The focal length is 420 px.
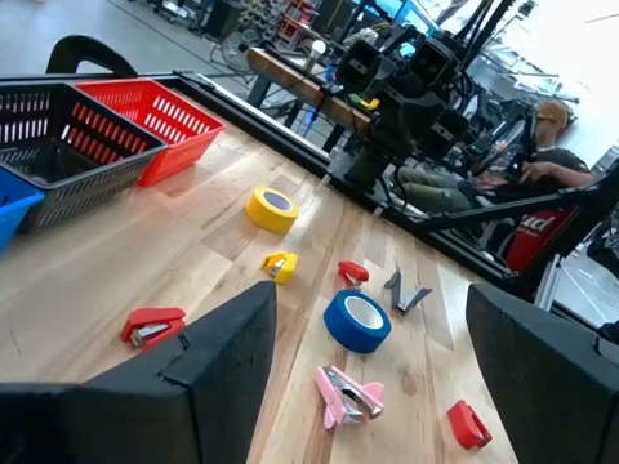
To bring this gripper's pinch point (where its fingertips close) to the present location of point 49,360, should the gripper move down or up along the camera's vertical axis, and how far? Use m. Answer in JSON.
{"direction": "down", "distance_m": 0.052}

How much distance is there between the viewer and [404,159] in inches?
28.21

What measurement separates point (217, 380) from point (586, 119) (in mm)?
4427

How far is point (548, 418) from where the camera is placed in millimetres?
70

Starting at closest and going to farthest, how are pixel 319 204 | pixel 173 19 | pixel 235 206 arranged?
pixel 235 206 → pixel 319 204 → pixel 173 19

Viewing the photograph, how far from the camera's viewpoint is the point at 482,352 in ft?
0.31

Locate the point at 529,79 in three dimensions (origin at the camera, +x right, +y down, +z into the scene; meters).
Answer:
(2.003, -1.394, 3.674)

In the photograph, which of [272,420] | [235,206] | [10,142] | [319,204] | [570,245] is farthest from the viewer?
[570,245]

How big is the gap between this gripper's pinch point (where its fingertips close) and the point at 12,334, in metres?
0.23

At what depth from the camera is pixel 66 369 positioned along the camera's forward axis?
0.789 feet

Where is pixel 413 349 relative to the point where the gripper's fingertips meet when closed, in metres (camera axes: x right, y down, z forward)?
(0.095, 0.106, 0.332)

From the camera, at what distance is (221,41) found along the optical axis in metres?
4.07

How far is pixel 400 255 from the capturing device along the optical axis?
25.59 inches

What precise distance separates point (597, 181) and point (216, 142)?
0.63 meters

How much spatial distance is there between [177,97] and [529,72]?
4.01m

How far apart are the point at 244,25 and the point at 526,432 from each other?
4382mm

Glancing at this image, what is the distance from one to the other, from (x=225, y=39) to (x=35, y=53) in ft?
6.24

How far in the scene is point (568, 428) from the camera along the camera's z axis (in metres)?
0.07

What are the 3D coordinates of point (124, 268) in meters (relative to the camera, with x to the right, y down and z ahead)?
(-0.142, 0.028, 0.329)

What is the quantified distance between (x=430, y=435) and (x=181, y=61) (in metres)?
3.79

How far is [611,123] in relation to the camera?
3.48 m

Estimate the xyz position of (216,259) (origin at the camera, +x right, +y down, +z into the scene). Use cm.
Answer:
(-8.7, 2.6, 39.8)

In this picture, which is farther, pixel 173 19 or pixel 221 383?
pixel 173 19

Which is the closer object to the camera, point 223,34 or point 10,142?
point 10,142

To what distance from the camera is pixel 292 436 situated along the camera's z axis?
0.28m

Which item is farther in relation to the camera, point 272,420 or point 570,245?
point 570,245

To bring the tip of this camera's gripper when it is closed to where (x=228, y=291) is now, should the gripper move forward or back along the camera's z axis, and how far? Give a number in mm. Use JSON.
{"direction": "forward", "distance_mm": 260}
